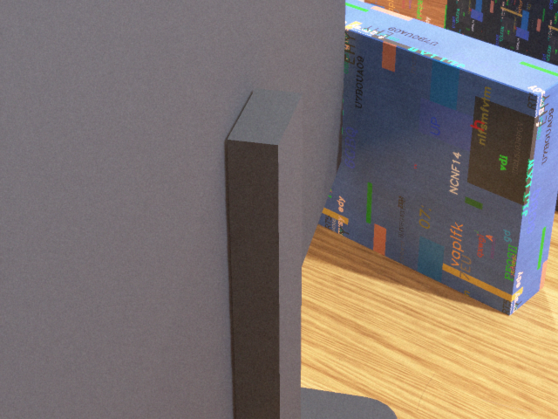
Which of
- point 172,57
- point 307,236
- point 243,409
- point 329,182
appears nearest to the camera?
point 172,57

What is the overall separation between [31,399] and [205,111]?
0.19m

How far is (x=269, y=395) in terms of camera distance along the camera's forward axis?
0.64 meters

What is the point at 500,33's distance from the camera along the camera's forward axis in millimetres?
993

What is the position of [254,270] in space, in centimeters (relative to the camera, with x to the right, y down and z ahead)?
(-1.3, 3.1, 59.4)

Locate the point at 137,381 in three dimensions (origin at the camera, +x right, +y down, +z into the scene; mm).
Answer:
(-57, 69, 467)

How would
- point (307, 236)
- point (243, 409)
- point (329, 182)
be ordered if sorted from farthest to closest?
1. point (329, 182)
2. point (307, 236)
3. point (243, 409)

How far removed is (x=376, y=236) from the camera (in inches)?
37.69

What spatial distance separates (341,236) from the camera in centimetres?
98.5

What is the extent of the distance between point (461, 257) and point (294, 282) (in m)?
0.29

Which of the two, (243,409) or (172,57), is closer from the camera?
(172,57)

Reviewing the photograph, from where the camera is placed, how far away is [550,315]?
89.4 cm

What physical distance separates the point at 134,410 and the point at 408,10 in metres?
1.21

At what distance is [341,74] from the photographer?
88.1 cm

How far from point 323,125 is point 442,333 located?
184 mm

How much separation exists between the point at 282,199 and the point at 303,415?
25.6 cm

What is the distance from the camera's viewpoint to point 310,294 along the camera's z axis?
3.010ft

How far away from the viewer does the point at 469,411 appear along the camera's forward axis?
2.638 feet

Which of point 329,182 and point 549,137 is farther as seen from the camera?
point 329,182

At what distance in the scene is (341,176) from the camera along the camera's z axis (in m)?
0.96

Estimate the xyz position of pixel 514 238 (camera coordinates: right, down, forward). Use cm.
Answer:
(17.3, 2.1, 85.7)

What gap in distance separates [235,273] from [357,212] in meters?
0.38
